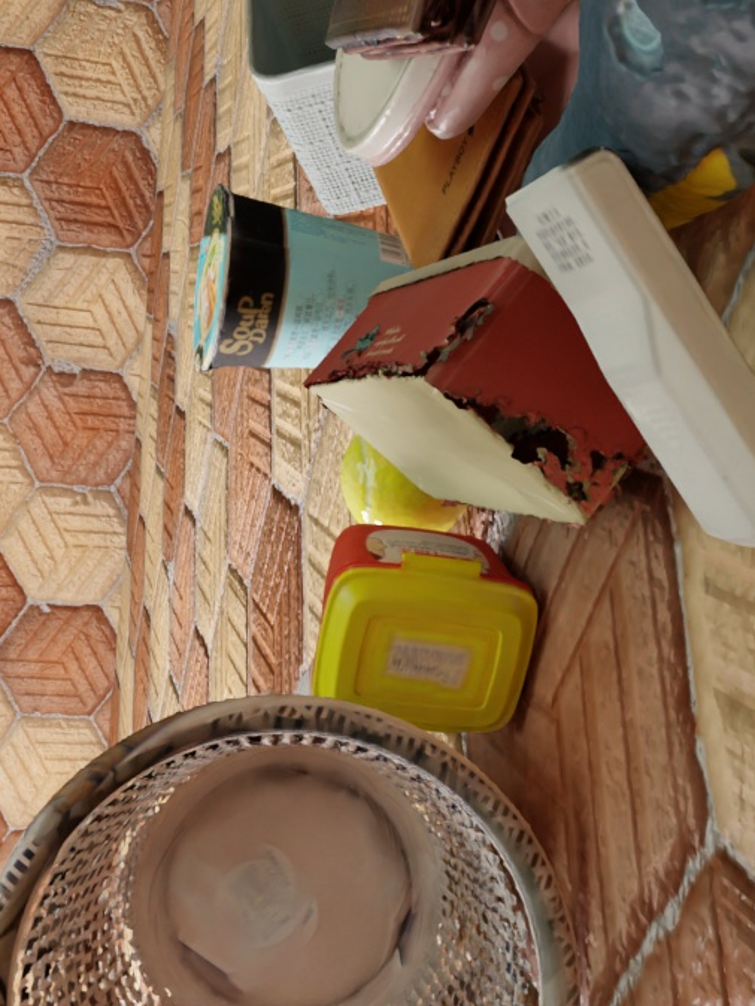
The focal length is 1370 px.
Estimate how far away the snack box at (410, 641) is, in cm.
60.7
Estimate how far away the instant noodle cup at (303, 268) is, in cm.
80.8
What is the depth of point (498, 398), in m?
0.48
